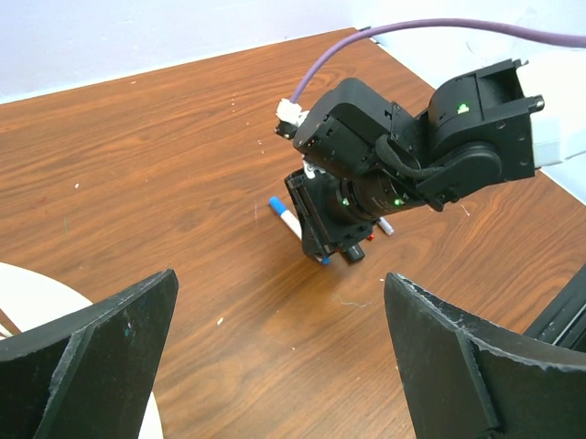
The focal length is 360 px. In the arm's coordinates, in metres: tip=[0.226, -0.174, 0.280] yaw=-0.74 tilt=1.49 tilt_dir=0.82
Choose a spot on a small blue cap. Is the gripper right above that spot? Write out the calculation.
Small blue cap: at (276, 203)
Spot straight below the gripper: (250, 404)
Gap right in the picture ≈ 0.017 m
Gap up in the picture ≈ 0.258 m
Picture right, in the arm's axes = (cos(yaw), sin(yaw)) = (cos(-0.74), sin(-0.74)) = (0.738, -0.674)
Picture up, in the arm's axes = (-sin(yaw), cos(yaw)) = (0.674, 0.738)
Move = gap right * picture right + gap up * picture up = 0.017 * (0.738, -0.674) + 0.258 * (0.674, 0.738) = (0.186, 0.179) m
Target = tip + move = (0.226, -0.174) + (0.186, 0.179) = (0.412, 0.005) m
Distance to move = sqrt(0.186^2 + 0.179^2) = 0.258 m
Lined up (within 0.02 m)? 0.258 >= 0.02, so no
